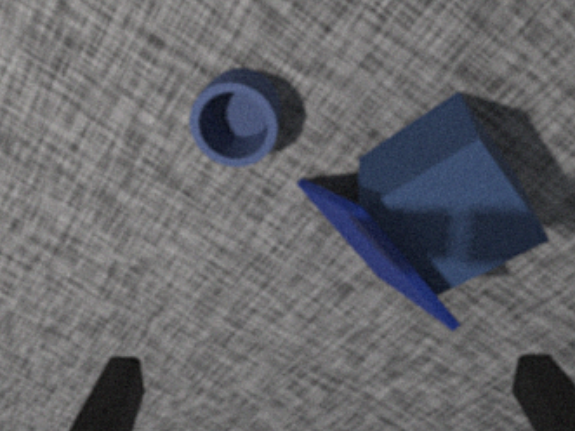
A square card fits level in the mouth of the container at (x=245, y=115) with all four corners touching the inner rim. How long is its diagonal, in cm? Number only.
3
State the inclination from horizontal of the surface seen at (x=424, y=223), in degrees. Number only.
0
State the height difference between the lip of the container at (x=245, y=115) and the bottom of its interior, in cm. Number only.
2
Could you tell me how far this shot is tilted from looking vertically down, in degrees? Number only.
32
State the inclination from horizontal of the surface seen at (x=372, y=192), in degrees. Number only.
89
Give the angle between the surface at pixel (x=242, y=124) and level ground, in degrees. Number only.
0
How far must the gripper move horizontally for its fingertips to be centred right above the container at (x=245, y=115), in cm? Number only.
4
